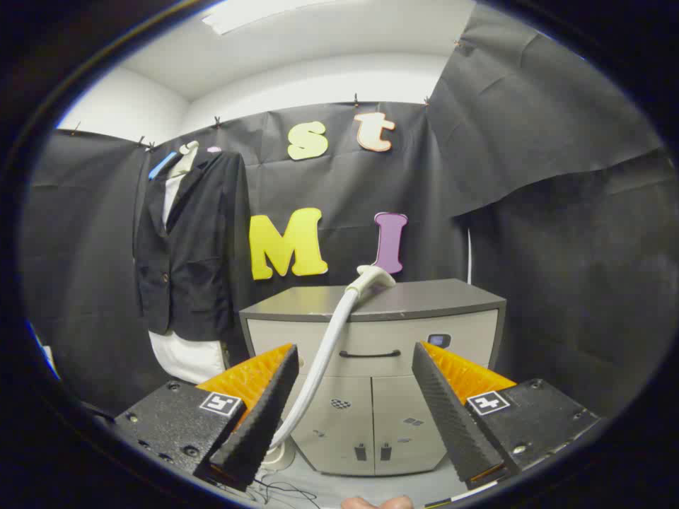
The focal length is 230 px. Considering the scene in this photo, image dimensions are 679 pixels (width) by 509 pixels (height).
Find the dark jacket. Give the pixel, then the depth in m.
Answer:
(193, 247), 0.518 m

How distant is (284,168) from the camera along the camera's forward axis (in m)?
0.966

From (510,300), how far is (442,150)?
78.3cm

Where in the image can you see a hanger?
(156,171)

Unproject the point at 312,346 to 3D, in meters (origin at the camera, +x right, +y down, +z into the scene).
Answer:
(-0.057, 0.208, 0.414)

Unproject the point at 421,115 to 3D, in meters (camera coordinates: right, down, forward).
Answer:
(0.417, -0.858, 0.934)

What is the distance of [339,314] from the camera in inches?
15.22

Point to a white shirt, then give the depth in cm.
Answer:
[186, 357], 47.1 cm

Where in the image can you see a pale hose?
[327, 353]

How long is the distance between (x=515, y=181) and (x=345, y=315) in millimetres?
569

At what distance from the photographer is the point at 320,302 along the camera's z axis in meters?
0.516

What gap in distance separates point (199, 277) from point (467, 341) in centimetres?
63.6

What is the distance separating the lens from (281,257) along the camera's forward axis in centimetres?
95.6

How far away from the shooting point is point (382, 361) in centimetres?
39.5

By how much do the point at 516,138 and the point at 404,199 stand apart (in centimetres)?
62.1

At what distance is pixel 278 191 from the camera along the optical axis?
95.9 cm

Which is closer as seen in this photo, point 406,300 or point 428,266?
point 406,300

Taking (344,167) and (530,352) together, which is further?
(344,167)

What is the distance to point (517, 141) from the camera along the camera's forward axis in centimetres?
37.2

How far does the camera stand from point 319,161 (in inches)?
38.22

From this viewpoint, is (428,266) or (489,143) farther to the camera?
(428,266)

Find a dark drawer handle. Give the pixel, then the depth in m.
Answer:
(369, 353), 0.401 m
